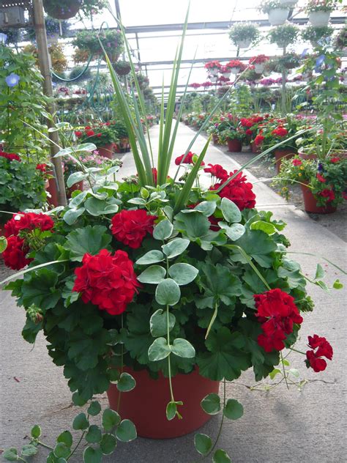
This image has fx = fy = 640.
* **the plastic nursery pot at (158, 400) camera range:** 5 feet
